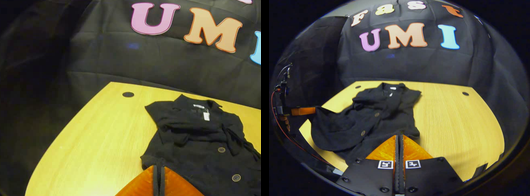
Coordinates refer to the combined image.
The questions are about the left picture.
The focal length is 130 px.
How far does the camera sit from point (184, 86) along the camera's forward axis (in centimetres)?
79.3

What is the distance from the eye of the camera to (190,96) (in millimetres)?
619

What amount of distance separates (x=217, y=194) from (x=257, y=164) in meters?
0.177

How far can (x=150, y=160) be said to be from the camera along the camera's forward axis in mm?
229

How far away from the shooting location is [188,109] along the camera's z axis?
0.447m

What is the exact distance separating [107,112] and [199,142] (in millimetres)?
313

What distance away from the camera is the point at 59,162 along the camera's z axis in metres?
0.226

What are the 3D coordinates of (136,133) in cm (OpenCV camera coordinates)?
(1.3, 10.8, 33.7)

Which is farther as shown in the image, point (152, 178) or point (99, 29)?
point (99, 29)

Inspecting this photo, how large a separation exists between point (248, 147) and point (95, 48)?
1.036 meters

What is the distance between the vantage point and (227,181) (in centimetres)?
15.2

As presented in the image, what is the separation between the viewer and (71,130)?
0.336m

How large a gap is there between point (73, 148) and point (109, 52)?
74.6 cm

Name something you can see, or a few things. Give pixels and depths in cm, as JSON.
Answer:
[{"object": "black garment", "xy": [209, 158], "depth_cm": 22.6}, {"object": "wooden table", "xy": [93, 150], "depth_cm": 27.5}]

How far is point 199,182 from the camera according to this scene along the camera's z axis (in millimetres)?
170

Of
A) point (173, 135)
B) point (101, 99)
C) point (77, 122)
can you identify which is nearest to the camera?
point (173, 135)

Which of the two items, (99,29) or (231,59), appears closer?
(231,59)

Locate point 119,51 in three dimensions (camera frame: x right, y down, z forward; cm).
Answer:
(-8.8, -35.4, 81.9)
